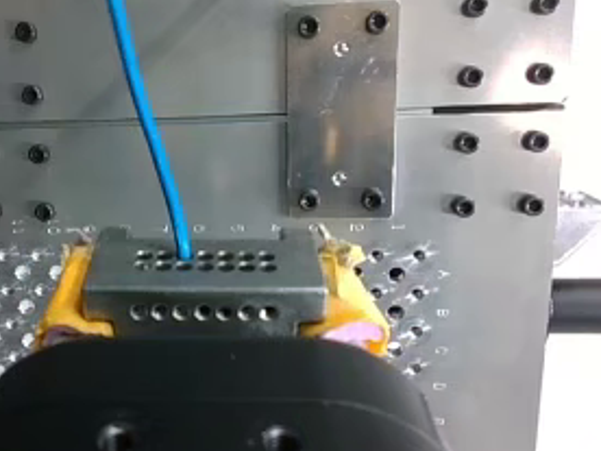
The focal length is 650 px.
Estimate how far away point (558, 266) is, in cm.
34.0
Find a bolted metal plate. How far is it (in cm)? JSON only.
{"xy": [342, 110], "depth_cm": 33.3}
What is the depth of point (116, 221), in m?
0.35
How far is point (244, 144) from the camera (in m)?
0.35
